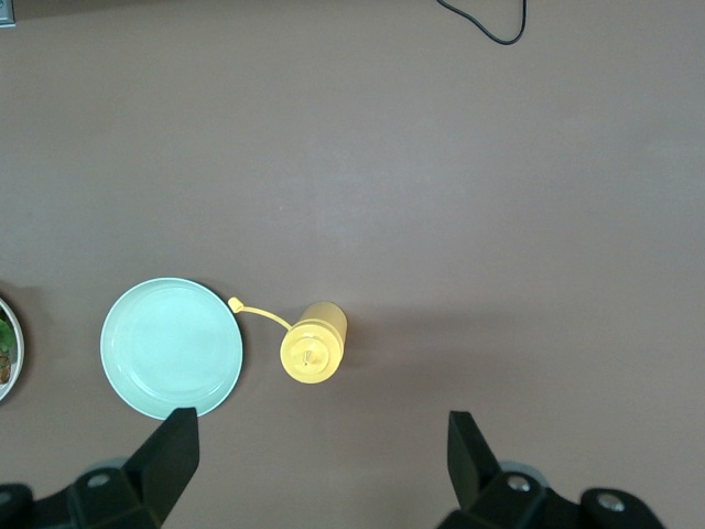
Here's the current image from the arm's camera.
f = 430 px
real distance pixel (392, 311) to pixel (583, 423) (meters): 0.308
pixel (144, 189) camera range (meters): 0.594
front-most of pixel (572, 194), pixel (295, 339): pixel (295, 339)
